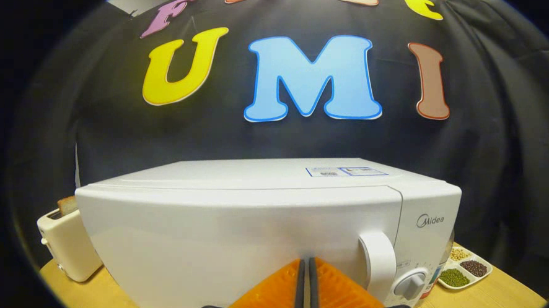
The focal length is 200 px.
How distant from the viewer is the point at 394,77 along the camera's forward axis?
45.2 centimetres

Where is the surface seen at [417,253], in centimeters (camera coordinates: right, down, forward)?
(12.6, 9.9, 12.6)

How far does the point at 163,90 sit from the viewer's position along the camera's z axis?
0.54 meters

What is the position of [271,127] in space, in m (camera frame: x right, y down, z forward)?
(-0.010, -0.075, 0.498)

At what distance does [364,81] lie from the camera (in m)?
0.46

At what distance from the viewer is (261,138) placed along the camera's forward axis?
0.50 metres

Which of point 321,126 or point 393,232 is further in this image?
point 321,126

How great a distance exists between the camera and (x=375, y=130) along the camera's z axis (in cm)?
46.8

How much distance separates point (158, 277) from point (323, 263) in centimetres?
15.9

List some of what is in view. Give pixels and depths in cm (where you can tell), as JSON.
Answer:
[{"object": "round knob", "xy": [411, 284], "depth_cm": 11.9}, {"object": "white microwave", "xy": [252, 222], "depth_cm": 12.9}, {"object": "cream toaster", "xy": [67, 244]}]

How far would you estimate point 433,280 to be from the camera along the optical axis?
156mm

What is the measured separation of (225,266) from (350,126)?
0.45 meters

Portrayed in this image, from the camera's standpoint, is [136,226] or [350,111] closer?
[136,226]

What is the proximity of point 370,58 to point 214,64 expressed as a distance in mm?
432

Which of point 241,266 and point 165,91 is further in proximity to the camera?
point 165,91

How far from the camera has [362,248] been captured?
0.12 metres

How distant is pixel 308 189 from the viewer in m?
0.14

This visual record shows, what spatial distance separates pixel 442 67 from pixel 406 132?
0.33 metres
